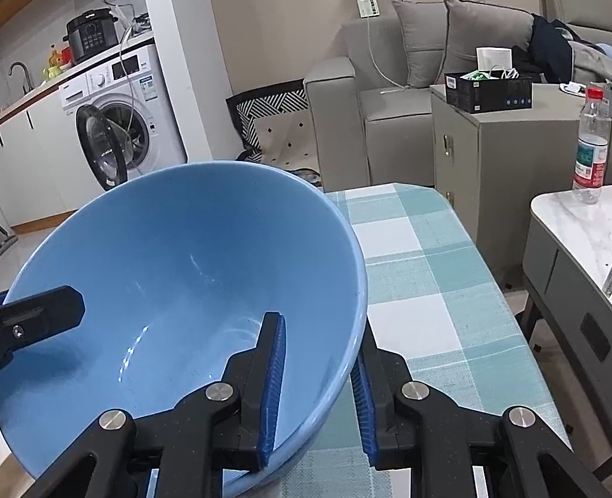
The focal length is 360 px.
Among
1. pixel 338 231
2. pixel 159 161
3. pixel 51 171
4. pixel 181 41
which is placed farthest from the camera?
pixel 51 171

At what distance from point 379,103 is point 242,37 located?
954mm

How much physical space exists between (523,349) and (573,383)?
57.0cm

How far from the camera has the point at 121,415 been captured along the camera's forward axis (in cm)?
6.7

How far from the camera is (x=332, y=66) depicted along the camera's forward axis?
1.364m

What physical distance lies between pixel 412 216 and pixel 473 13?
3.834 ft

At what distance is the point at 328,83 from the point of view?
3.651 feet

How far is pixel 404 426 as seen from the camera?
0.070 metres

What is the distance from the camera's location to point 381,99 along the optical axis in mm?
1380

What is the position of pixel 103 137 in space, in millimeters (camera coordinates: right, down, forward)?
(-974, -523, 1437)

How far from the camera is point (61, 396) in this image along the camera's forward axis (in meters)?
0.134

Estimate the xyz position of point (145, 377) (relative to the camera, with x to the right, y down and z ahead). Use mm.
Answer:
(-90, 72, 174)

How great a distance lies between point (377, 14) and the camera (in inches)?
59.28

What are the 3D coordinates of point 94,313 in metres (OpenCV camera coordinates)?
(-0.116, 0.036, 0.167)

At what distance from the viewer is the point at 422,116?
1.156 metres

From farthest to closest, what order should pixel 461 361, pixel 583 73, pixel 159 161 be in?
pixel 159 161 > pixel 583 73 > pixel 461 361

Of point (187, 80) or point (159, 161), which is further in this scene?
point (159, 161)

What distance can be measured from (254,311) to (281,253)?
0.040 meters

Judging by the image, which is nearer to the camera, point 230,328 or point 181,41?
point 230,328

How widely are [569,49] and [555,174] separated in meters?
0.870

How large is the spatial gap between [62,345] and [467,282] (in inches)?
13.53

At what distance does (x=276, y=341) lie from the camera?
0.342ft
